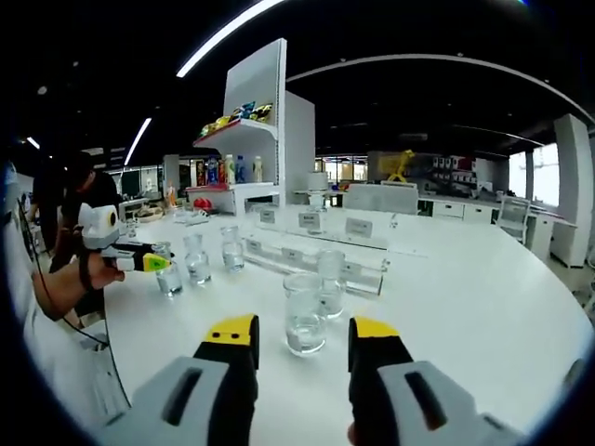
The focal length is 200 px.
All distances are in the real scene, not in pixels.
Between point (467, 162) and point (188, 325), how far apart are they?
580.9cm

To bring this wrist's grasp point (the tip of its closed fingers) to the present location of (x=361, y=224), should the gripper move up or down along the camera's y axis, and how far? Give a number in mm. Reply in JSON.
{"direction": "up", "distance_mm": 54}

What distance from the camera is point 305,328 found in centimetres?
17.4

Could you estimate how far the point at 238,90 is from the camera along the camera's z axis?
1.316 m

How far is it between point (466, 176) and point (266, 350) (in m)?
5.669

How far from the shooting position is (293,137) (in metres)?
3.108

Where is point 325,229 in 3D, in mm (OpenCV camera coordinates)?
(40, 12, 383)

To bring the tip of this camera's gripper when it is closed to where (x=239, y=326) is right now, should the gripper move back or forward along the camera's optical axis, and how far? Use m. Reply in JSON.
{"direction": "back", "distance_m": 0.047}

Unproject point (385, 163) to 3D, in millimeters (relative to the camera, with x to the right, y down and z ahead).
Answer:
(1102, -823, 2459)

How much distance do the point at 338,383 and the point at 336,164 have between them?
553.0 cm

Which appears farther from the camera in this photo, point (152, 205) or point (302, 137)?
point (302, 137)

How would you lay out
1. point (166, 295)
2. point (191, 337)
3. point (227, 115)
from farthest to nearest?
point (227, 115) → point (166, 295) → point (191, 337)

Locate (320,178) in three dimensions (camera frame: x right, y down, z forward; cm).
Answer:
(21.8, -65.4, 280.7)

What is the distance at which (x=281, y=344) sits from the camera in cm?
19.8

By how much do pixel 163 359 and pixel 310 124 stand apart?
154.21 inches

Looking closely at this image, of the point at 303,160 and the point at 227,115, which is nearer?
the point at 227,115

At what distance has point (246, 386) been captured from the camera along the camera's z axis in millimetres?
49

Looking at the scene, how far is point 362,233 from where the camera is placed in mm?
345

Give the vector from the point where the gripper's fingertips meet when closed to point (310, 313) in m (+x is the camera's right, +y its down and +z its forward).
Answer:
(-0.006, 0.030, 0.045)

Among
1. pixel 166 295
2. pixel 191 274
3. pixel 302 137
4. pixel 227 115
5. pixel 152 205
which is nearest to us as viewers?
pixel 166 295

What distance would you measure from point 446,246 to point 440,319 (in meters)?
0.367

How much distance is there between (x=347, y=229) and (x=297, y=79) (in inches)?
139.20

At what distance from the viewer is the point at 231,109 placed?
4.603 ft

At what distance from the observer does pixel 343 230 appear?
1.202 ft

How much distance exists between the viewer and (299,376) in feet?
0.497

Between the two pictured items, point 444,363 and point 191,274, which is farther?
point 191,274

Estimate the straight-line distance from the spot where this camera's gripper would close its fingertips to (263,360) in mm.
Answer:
117
